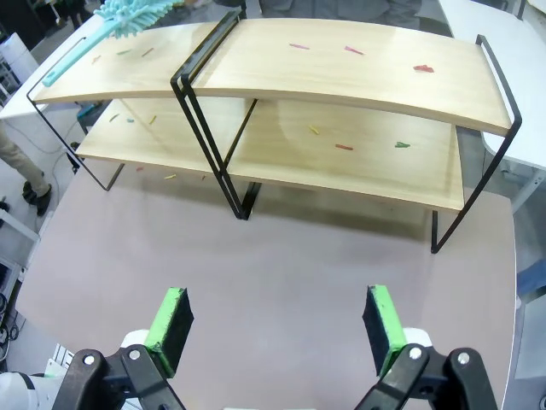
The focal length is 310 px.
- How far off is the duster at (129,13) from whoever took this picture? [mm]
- I'd say 315 millimeters.
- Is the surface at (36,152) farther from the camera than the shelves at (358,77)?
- Yes.
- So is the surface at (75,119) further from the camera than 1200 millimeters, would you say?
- Yes.
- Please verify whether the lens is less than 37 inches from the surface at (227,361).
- Yes.
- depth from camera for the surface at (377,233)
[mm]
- 591 millimeters from the camera.
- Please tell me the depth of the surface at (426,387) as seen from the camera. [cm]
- It's 8.7 centimeters away.
